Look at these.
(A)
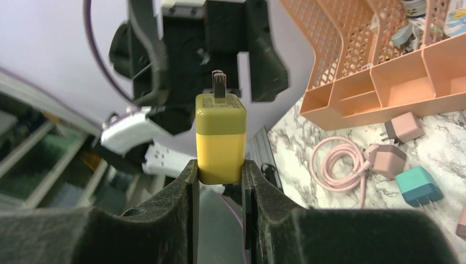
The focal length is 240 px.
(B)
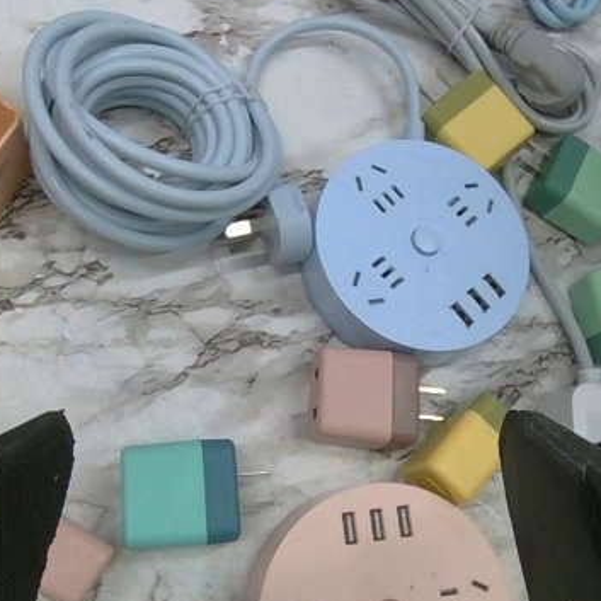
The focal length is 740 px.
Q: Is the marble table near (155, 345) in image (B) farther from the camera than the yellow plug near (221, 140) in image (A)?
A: Yes.
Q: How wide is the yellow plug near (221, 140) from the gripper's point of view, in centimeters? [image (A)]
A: 2.6 centimetres.
